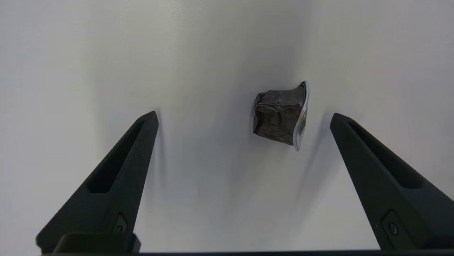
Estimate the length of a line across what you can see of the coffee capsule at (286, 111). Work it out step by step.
Actual span ≈ 2.7 cm
Endpoints: (253, 103), (306, 117)
Span in the image = sqrt((306 - 253)^2 + (117 - 103)^2) = 55 px
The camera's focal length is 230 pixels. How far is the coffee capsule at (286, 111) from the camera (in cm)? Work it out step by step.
Distance from the camera = focal length * actual span / span in the image = 230 * 2.7 / 55 = 11.3 cm
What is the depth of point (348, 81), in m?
0.126
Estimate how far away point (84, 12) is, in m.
0.103
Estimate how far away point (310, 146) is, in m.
0.148
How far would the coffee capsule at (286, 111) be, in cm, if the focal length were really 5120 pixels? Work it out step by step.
Distance from the camera = focal length * actual span / span in the image = 5120 * 2.7 / 55 = 251.3 cm
